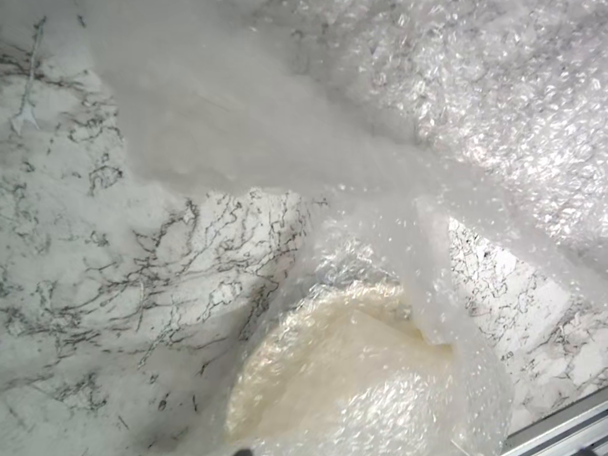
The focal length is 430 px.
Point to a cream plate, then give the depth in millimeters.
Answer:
[344,362], 223 millimeters

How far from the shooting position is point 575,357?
29.1 cm

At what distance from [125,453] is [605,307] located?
12.87 inches

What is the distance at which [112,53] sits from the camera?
8.03 inches

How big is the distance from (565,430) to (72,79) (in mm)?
391

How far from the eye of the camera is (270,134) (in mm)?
220

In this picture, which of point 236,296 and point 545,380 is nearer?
point 236,296

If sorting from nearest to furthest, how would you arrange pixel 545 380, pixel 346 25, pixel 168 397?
pixel 346 25
pixel 168 397
pixel 545 380

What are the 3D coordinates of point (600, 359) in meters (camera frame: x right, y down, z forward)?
(0.235, 0.099, 0.296)

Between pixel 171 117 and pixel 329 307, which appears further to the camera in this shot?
pixel 329 307

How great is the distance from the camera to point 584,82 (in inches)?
8.94

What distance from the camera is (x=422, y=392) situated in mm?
216

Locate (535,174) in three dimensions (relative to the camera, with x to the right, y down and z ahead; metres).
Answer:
(0.145, -0.032, 0.242)

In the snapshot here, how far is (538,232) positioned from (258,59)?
19.4 centimetres

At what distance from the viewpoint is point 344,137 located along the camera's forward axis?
0.735 feet

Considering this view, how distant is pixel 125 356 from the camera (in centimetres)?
24.6

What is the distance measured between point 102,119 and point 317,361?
5.75 inches

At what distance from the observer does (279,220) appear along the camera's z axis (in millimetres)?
234
